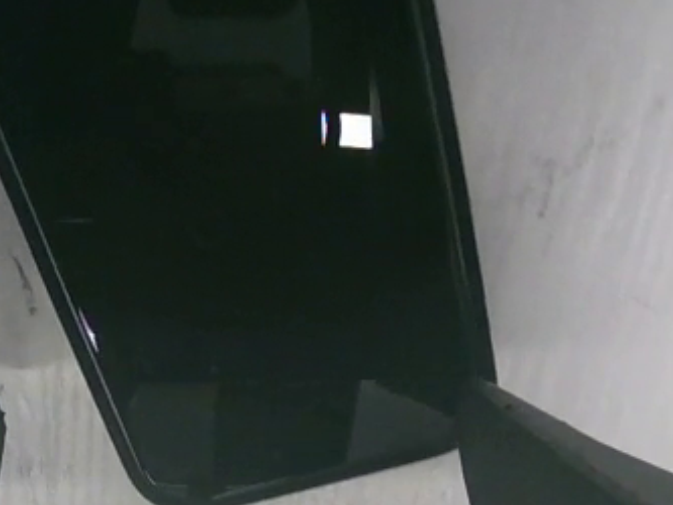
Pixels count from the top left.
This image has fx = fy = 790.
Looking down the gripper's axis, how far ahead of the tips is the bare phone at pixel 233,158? About 26 millimeters
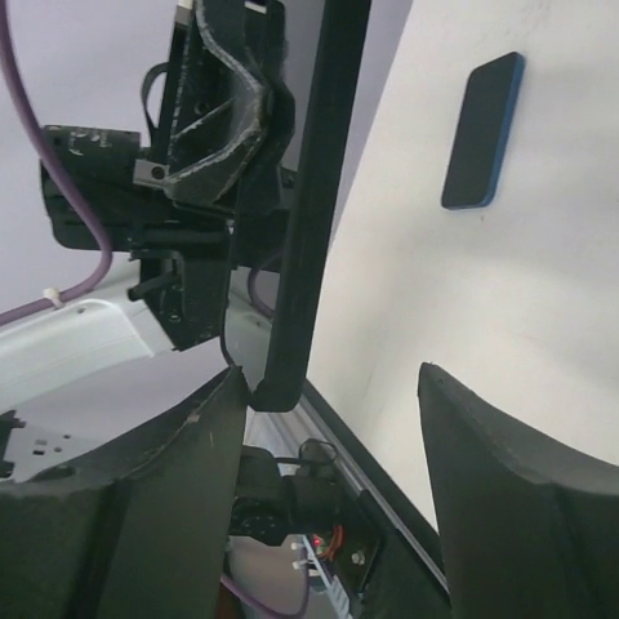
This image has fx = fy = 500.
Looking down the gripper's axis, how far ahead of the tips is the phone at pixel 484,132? About 357 millimeters
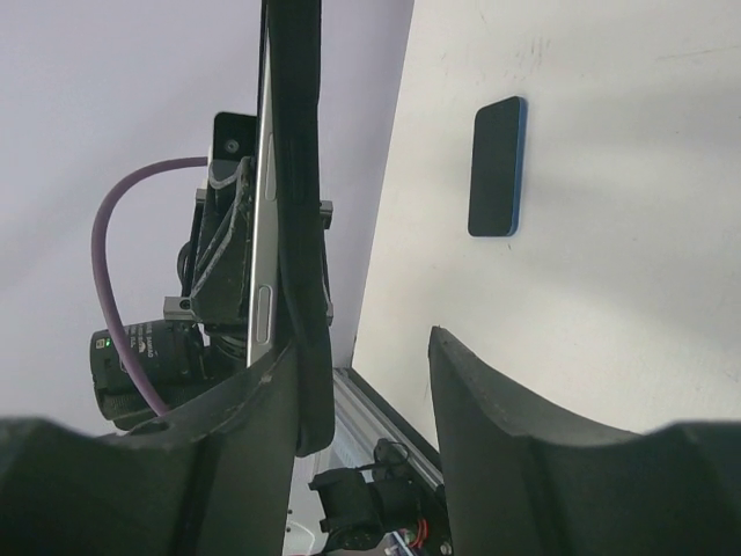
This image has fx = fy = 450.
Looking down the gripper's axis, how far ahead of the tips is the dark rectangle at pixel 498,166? About 322 millimeters
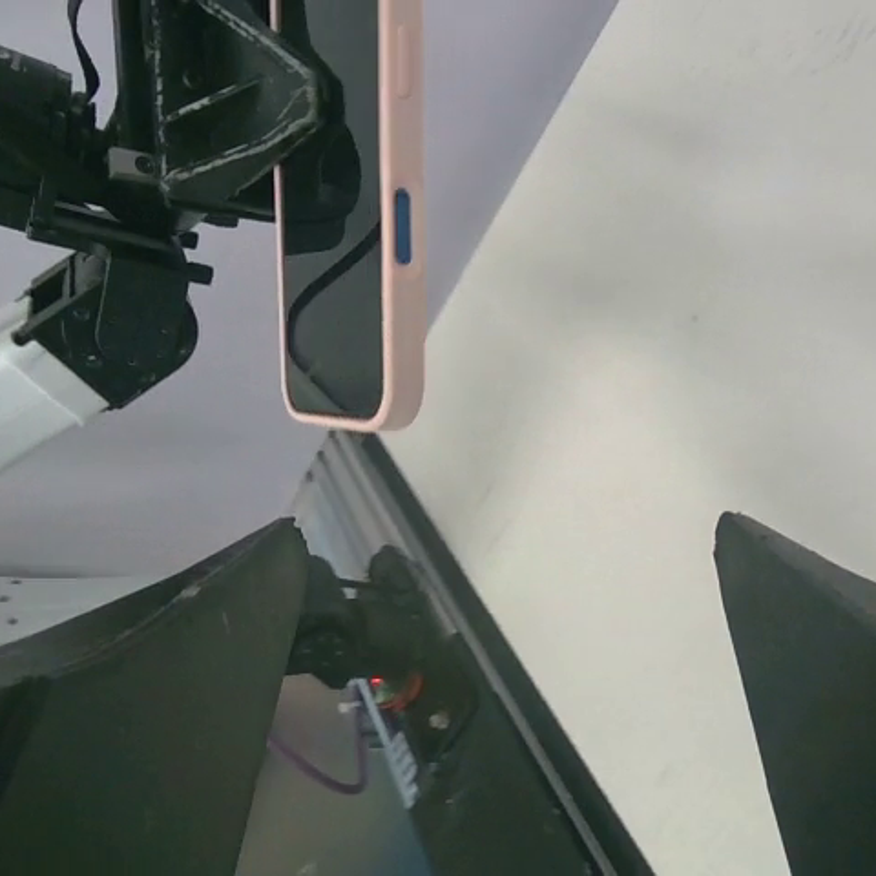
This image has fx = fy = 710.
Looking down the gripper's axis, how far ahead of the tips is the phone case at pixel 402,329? About 59 millimeters
